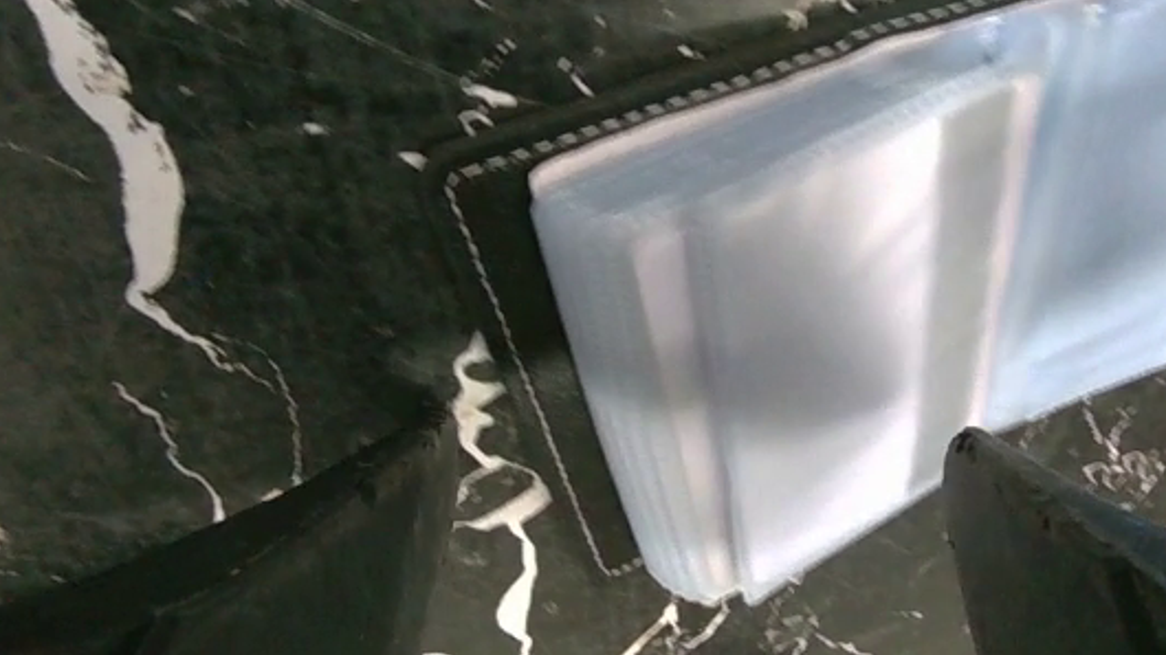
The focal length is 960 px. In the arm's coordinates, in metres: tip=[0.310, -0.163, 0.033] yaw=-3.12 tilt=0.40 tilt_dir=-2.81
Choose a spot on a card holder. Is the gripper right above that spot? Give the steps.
Card holder: at (938, 47)
Spot straight below the gripper: (696, 443)
Gap right in the image ≈ 0.038 m
Gap up in the image ≈ 0.056 m
Image right, in the arm's axes = (cos(yaw), sin(yaw)) = (cos(-3.12), sin(-3.12)) = (-1.000, -0.022)
Image up, in the arm's axes = (-sin(yaw), cos(yaw)) = (0.022, -1.000)
Move = gap right * image right + gap up * image up = 0.038 * (-1.000, -0.022) + 0.056 * (0.022, -1.000) = (-0.037, -0.057) m
New position = tip + move = (0.310, -0.163) + (-0.037, -0.057) = (0.273, -0.220) m
Length of the move = sqrt((-0.037)^2 + (-0.057)^2) = 0.068 m
Lined up (within 0.02 m)? 0.068 >= 0.02, so no
